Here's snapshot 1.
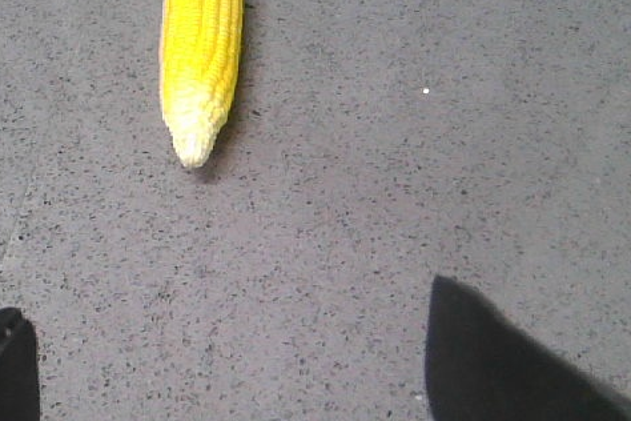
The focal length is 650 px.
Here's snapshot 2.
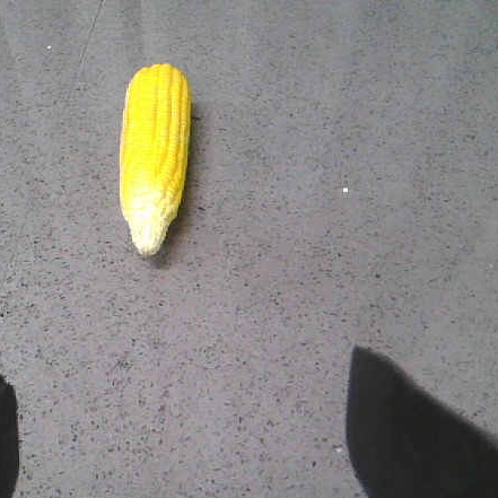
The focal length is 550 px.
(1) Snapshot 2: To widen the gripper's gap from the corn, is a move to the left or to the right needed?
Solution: right
